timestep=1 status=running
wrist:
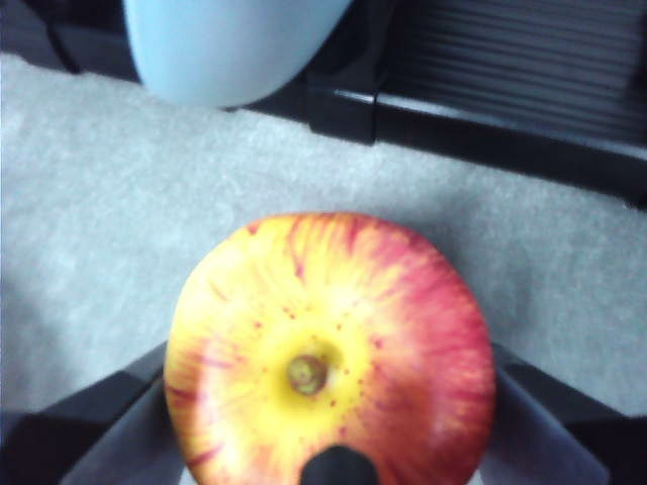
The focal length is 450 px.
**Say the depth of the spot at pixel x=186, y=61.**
76mm

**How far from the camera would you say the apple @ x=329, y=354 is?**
79mm

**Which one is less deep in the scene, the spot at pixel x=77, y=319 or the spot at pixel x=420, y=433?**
The spot at pixel x=420, y=433

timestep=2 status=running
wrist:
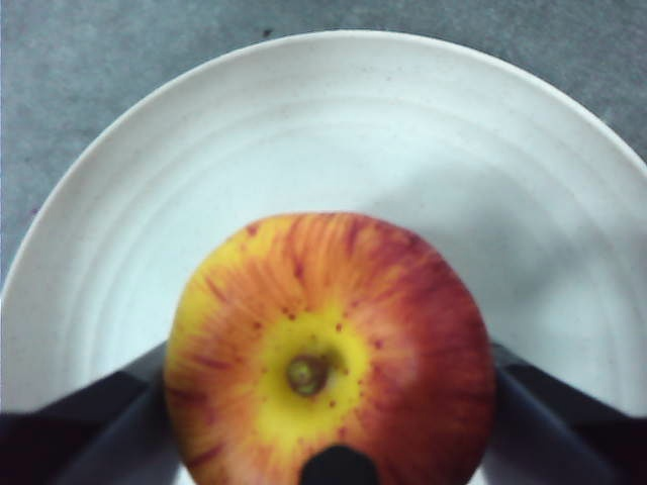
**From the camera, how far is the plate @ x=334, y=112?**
146mm

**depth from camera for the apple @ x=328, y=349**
84mm

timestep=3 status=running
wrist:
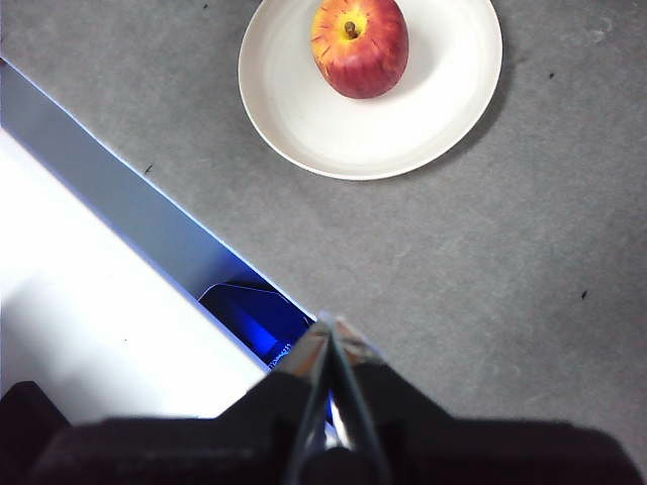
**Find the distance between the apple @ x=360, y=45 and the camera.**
306mm

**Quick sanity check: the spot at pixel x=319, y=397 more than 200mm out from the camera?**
Nope

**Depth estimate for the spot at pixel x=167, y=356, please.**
346mm

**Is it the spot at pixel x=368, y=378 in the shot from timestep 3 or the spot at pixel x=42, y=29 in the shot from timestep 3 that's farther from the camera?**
The spot at pixel x=42, y=29 in the shot from timestep 3

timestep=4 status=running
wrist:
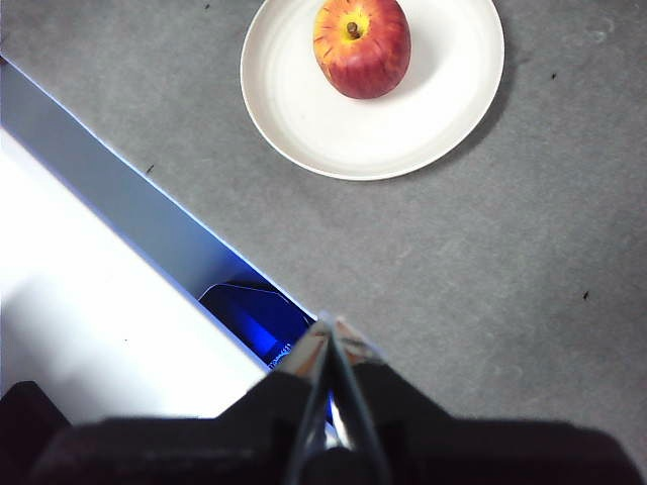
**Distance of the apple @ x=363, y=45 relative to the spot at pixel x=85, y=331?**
300mm

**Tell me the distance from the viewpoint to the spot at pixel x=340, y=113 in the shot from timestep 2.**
146mm

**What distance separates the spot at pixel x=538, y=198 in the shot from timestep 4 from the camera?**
327mm

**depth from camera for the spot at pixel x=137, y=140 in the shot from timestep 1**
176mm

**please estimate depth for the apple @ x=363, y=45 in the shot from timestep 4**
305mm

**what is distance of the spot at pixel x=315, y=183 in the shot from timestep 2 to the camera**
151mm

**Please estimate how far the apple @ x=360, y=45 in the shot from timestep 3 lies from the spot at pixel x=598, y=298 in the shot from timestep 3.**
232mm

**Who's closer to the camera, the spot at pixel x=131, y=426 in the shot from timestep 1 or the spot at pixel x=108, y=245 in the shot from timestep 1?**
The spot at pixel x=131, y=426 in the shot from timestep 1

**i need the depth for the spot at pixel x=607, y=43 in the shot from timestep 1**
157mm

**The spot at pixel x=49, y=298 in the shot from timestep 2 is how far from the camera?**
149mm

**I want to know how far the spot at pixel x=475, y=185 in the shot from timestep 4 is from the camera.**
338mm

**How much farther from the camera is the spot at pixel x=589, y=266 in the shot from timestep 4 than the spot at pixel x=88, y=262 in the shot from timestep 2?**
160mm

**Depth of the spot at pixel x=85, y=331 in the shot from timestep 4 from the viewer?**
361mm

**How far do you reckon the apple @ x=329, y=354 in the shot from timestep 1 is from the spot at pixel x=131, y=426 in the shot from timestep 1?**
46mm

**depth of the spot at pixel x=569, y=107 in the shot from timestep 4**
337mm

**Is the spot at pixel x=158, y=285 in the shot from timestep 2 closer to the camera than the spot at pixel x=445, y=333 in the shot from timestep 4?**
Yep

